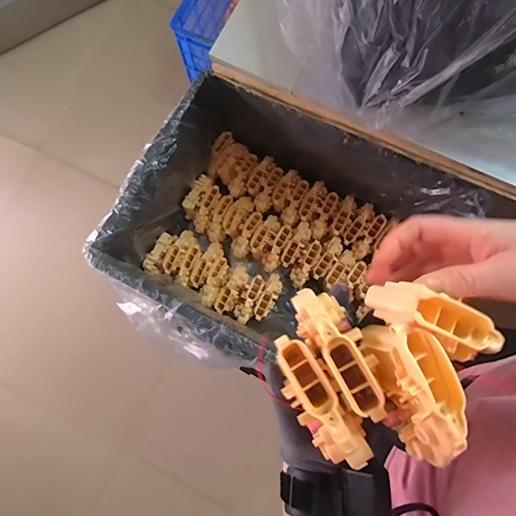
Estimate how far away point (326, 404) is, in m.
0.239
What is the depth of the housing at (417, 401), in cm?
23.5
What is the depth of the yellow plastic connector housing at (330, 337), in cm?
25.8
